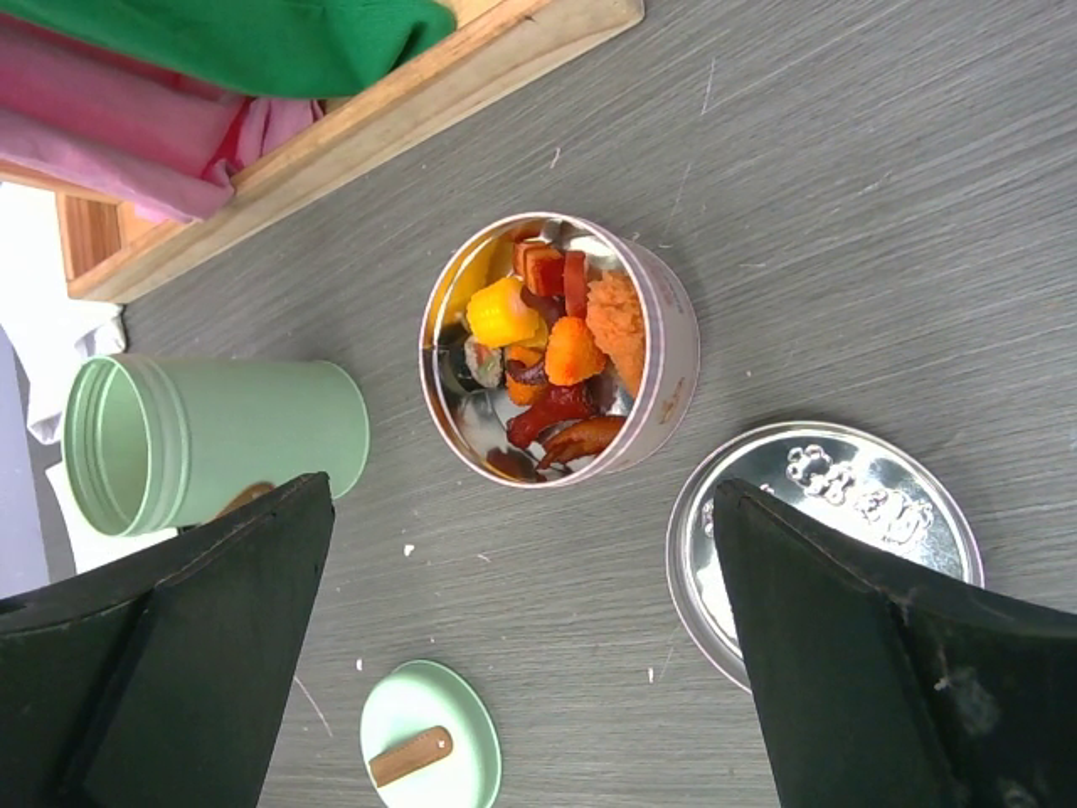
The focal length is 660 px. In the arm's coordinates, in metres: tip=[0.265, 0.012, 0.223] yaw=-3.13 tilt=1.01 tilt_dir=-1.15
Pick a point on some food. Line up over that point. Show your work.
Food: pixel (574, 357)
Where the gripper would land: (754, 452)
Offset right in the image ≈ -0.078 m
Offset up in the image ≈ 0.048 m
Image right, in the arm's axes = (cos(yaw), sin(yaw)) = (cos(-3.13), sin(-3.13)) = (-1.000, -0.012)
Image up, in the arm's axes = (-sin(yaw), cos(yaw)) = (0.012, -1.000)
Move = offset right · image right + offset up · image up = -0.078 · (-1.000, -0.012) + 0.048 · (0.012, -1.000) = (0.079, -0.047) m
New position = tip + move = (0.265, 0.012) + (0.079, -0.047) = (0.344, -0.035) m
Distance to move = √(0.079² + (-0.047)²) = 0.092 m
Lined up before moving (within 0.02 m)? 0.092 ≥ 0.02, so no
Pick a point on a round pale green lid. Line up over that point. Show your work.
Round pale green lid: pixel (421, 697)
Where the gripper would land: (754, 452)
Offset right in the image ≈ -0.210 m
Offset up in the image ≈ -0.163 m
Image right, in the arm's axes = (cos(yaw), sin(yaw)) = (cos(-3.13), sin(-3.13)) = (-1.000, -0.012)
Image up, in the arm's axes = (-sin(yaw), cos(yaw)) = (0.012, -1.000)
Move = offset right · image right + offset up · image up = -0.210 · (-1.000, -0.012) + (-0.163) · (0.012, -1.000) = (0.208, 0.166) m
New position = tip + move = (0.265, 0.012) + (0.208, 0.166) = (0.473, 0.178) m
Distance to move = √(0.208² + 0.166²) = 0.266 m
Lined up before moving (within 0.02 m)? 0.266 ≥ 0.02, so no
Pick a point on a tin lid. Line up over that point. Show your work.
Tin lid: pixel (835, 472)
Where the gripper would land: (754, 452)
Offset right in the image ≈ 0.036 m
Offset up in the image ≈ -0.008 m
Image right, in the arm's axes = (cos(yaw), sin(yaw)) = (cos(-3.13), sin(-3.13)) = (-1.000, -0.012)
Image up, in the arm's axes = (-sin(yaw), cos(yaw)) = (0.012, -1.000)
Move = offset right · image right + offset up · image up = 0.036 · (-1.000, -0.012) + (-0.008) · (0.012, -1.000) = (-0.036, 0.008) m
New position = tip + move = (0.265, 0.012) + (-0.036, 0.008) = (0.229, 0.020) m
Distance to move = √((-0.036)² + 0.008²) = 0.037 m
Lined up before moving (within 0.02 m)? 0.037 ≥ 0.02, so no
